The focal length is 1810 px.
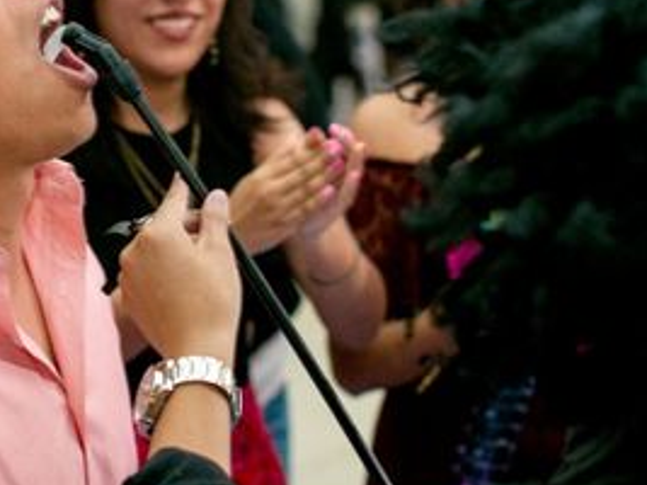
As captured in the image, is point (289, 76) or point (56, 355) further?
point (289, 76)

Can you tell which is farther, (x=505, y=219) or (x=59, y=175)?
(x=59, y=175)

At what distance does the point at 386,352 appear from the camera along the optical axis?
223cm

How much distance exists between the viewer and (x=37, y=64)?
150 cm

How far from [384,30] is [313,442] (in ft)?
10.9

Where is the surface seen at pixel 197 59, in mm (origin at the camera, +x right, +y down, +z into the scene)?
(-162, -235, 2326)

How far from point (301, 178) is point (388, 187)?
0.48 m

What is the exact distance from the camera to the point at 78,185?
5.64 feet

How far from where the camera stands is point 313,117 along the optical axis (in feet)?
8.67

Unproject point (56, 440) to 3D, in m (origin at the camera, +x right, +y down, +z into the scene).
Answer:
(-0.22, 0.16, 1.47)

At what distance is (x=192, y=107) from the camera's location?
241 centimetres

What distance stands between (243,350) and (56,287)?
0.69 meters

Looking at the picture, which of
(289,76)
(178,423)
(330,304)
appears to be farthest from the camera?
(289,76)

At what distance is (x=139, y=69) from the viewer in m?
2.30

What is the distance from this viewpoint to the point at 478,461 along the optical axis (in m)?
2.11

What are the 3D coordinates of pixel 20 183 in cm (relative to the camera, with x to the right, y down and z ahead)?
(-26, -5, 155)

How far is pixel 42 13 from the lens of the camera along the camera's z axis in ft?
5.02

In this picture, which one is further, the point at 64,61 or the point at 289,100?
the point at 289,100

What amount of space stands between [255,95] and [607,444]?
1.41m

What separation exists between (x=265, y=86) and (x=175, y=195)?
105cm

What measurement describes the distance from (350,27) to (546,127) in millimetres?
8481

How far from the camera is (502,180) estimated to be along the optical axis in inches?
41.4

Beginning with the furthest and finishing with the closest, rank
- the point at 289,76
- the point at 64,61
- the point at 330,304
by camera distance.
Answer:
the point at 289,76 → the point at 330,304 → the point at 64,61
